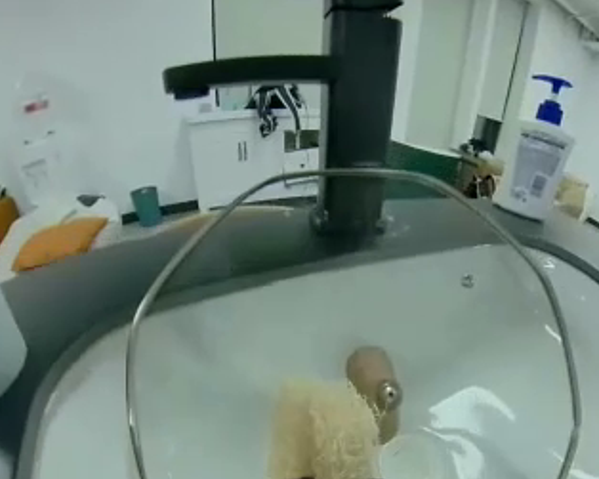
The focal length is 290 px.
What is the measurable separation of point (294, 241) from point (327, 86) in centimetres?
11.0

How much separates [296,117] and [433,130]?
6.505 feet

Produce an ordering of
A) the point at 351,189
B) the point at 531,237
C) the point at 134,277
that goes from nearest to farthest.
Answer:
the point at 134,277, the point at 351,189, the point at 531,237

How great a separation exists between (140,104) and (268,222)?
8.249 ft

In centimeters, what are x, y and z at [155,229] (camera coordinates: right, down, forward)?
(-116.5, -12.2, 231.1)

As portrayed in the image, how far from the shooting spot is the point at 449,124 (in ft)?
10.399

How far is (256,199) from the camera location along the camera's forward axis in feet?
7.511

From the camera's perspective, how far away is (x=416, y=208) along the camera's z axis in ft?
0.991

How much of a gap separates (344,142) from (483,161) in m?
3.000

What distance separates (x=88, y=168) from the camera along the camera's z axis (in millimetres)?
2193

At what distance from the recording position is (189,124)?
1.929 metres

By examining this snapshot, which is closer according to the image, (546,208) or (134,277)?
(134,277)

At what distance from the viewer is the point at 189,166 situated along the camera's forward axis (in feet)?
8.174

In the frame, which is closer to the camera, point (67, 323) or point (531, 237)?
point (67, 323)

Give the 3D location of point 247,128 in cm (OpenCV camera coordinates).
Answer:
(-36.0, -77.3, 206.1)

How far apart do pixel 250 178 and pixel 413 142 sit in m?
1.931

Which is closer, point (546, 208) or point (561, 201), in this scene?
point (546, 208)

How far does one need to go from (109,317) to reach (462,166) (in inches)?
123.85

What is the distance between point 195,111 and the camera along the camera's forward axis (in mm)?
2340

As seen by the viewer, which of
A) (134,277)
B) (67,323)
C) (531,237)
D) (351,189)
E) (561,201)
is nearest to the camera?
(67,323)

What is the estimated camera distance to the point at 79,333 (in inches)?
5.97

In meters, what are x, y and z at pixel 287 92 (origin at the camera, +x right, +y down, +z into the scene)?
(-0.087, -0.960, 1.913)

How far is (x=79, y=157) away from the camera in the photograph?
2087 mm
